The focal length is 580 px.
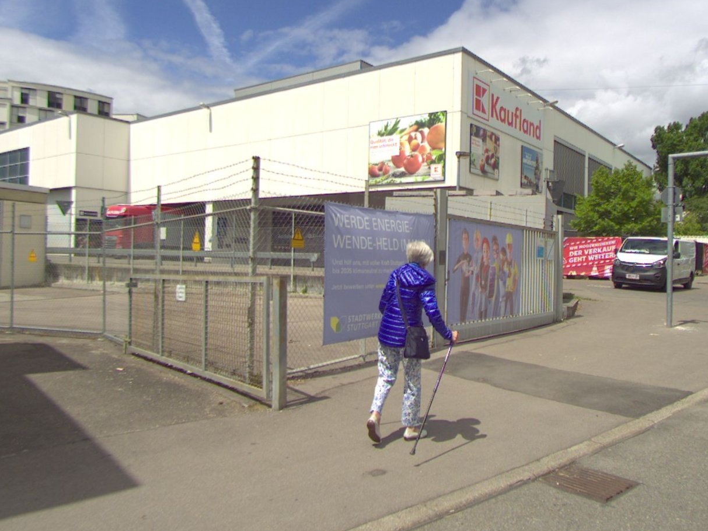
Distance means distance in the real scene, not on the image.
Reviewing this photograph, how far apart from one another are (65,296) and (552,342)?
1799 cm

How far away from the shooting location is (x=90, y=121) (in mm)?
46999

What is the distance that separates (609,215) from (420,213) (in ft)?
97.5

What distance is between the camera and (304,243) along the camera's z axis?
660cm

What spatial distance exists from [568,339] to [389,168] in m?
23.2

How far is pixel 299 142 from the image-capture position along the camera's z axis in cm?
3680

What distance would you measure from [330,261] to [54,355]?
14.6 feet

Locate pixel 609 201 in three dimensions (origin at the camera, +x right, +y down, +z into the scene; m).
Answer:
(14.97, -3.62, 33.49)

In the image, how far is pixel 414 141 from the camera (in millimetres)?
31222

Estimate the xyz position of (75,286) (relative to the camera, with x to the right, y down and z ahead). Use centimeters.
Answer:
(-1156, 82, 2434)

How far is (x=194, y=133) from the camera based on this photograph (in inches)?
1724

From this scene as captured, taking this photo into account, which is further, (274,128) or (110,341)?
(274,128)

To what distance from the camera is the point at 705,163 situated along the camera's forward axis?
60.6 m

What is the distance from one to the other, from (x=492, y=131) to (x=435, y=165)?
444cm

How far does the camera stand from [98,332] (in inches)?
411

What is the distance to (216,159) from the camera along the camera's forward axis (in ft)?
138

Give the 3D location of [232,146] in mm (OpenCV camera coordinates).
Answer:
(-8556, -8100, 40938)

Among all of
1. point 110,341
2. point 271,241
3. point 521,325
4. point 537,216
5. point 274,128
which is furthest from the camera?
point 274,128

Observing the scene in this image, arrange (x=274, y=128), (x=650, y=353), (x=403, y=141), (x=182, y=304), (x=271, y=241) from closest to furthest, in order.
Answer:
(x=271, y=241) → (x=182, y=304) → (x=650, y=353) → (x=403, y=141) → (x=274, y=128)

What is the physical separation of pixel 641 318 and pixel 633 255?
816 cm

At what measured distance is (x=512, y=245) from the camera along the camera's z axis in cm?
1107

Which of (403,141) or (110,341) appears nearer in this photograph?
(110,341)
